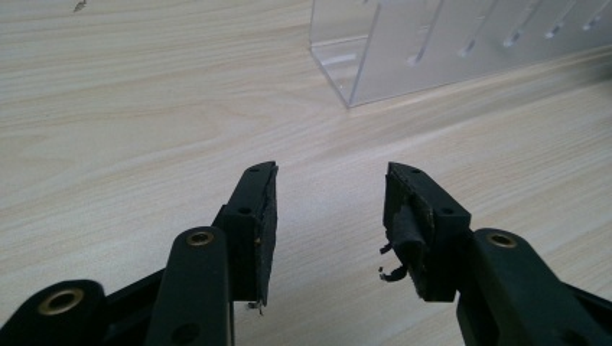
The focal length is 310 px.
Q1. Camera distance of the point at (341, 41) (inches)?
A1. approx. 9.0 in

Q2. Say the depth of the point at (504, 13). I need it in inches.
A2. approx. 6.9 in

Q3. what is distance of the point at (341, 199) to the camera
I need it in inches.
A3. approx. 6.3 in

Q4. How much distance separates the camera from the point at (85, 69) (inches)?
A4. approx. 7.5 in

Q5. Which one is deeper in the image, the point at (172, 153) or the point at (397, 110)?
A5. the point at (397, 110)

